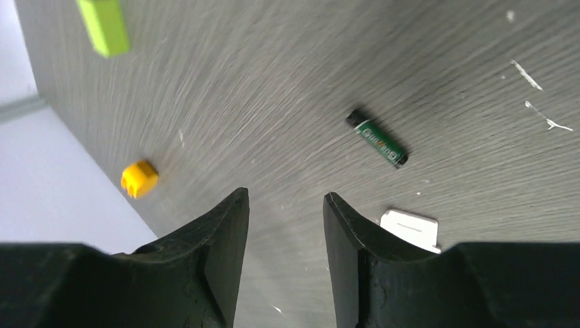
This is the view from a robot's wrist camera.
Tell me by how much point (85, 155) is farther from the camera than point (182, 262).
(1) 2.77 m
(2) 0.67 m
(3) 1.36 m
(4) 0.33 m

(2)

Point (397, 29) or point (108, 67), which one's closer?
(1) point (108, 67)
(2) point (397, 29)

(2)

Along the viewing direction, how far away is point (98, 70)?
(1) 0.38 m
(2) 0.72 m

(1)

